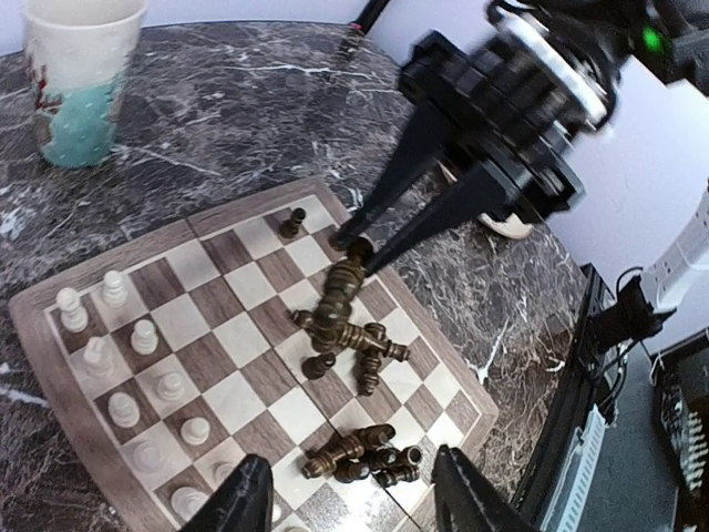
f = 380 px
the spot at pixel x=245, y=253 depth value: 275 millimeters
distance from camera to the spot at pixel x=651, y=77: 461 millimeters
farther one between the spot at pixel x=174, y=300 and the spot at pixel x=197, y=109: The spot at pixel x=197, y=109
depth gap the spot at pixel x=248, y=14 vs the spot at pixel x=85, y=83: 338 millimeters
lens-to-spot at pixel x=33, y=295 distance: 181 millimeters
